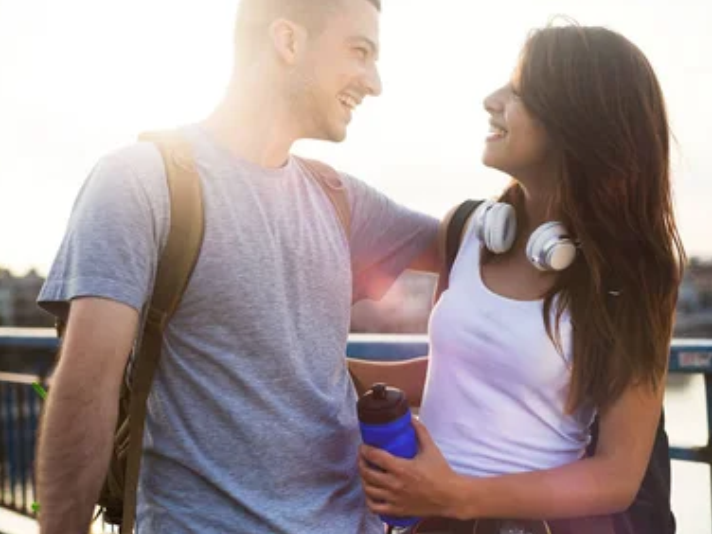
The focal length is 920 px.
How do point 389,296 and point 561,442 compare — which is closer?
point 561,442

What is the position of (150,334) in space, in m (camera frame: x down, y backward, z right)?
(0.11, -1.52, -0.34)

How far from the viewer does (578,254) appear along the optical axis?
168cm

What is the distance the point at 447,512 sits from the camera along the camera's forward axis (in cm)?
154

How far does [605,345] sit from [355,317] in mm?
555

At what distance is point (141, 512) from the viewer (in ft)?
5.20

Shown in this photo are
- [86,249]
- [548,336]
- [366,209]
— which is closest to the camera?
[86,249]

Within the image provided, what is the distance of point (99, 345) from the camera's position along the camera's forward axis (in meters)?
1.34

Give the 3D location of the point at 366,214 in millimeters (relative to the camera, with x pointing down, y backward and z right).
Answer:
(-114, -2012, 23)

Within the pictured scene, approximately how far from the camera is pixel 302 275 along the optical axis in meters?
1.66

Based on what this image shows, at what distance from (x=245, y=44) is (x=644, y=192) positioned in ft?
2.72

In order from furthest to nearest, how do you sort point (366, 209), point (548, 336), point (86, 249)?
1. point (366, 209)
2. point (548, 336)
3. point (86, 249)

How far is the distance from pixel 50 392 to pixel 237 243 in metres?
0.42

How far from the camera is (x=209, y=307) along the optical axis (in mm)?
1553

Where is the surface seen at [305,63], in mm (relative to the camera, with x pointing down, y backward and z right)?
(-398, -1807, -98)

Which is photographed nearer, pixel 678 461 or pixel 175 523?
pixel 175 523

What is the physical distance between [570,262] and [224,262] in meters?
0.61

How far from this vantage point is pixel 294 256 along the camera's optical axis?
165 cm

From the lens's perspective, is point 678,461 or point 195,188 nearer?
point 195,188

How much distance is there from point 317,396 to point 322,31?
720 mm

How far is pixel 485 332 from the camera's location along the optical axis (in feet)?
5.47

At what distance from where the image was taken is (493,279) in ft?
5.76

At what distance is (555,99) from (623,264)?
329 millimetres
